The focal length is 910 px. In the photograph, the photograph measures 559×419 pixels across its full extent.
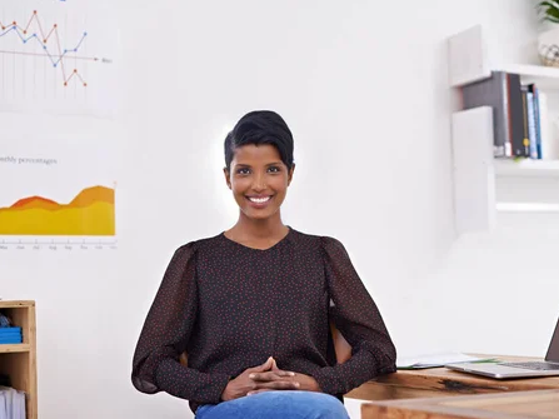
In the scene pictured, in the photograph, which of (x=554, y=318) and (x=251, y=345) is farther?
(x=554, y=318)

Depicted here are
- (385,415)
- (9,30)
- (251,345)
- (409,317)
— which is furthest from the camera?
(409,317)

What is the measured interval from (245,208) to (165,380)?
476 millimetres

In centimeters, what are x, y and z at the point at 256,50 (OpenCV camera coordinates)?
(-8, -54, 312)

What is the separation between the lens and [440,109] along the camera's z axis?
347cm

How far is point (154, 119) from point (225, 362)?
3.50 feet

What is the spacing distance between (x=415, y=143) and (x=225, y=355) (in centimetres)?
155

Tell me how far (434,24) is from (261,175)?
1.53m

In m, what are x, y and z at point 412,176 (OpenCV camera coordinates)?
(0.49, -0.12, 3.38)

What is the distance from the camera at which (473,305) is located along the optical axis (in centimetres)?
347

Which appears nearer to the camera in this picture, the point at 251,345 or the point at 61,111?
the point at 251,345

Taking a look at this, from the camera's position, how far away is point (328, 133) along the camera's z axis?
3.22 meters

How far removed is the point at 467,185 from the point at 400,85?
44cm

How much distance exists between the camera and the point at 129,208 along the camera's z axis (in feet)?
9.35

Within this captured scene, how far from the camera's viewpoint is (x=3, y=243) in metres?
2.66

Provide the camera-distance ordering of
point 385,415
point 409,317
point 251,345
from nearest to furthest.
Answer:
point 385,415 → point 251,345 → point 409,317

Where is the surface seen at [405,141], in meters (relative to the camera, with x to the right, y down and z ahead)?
(0.47, -0.25, 3.38)

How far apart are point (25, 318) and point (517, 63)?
88.6 inches

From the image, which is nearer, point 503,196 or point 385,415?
point 385,415

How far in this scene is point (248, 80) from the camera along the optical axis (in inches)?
122

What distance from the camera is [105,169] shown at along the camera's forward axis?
2821 mm

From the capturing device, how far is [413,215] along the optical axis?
11.0 feet

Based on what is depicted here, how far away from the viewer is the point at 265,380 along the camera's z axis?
1971 millimetres
